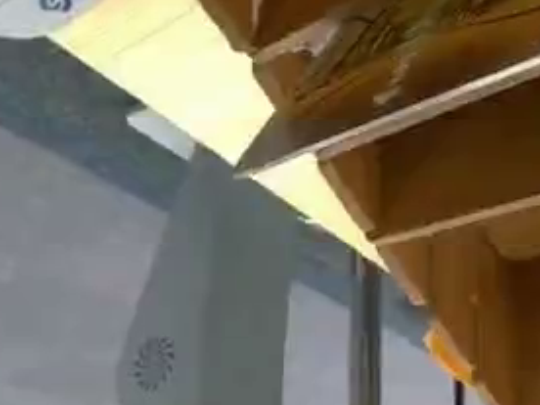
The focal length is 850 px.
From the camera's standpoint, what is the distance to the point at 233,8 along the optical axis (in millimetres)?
175

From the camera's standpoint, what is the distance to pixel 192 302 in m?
1.270

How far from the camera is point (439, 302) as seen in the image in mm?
210

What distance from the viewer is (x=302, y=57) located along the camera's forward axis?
18.6cm

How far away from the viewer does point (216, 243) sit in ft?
4.314

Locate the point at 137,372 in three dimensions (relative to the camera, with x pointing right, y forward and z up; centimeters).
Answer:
(-20.6, 129.7, -26.6)

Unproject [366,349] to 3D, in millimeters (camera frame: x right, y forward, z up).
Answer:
(185, 1599, -282)

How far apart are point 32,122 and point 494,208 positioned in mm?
1545

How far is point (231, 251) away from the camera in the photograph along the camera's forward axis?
1335 mm

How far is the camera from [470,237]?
23.6 centimetres

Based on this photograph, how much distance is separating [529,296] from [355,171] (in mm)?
81

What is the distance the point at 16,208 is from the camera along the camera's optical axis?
191.1cm

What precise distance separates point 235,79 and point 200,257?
1.003 metres

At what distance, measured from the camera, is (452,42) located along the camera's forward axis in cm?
12.0

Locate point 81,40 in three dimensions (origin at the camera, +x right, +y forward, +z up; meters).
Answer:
(-0.065, 0.299, 0.055)
